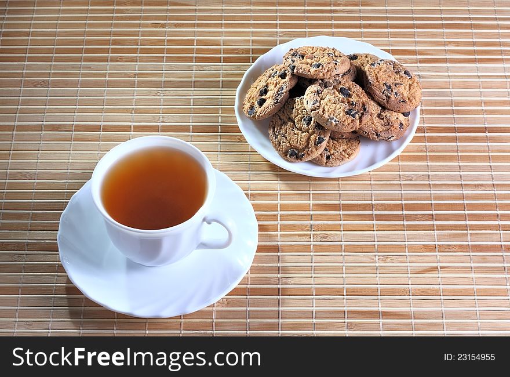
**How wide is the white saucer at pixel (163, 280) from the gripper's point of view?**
Approx. 13.9 cm

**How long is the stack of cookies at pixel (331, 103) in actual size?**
Approx. 14.6 cm

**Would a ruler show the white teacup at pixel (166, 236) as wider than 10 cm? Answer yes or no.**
No

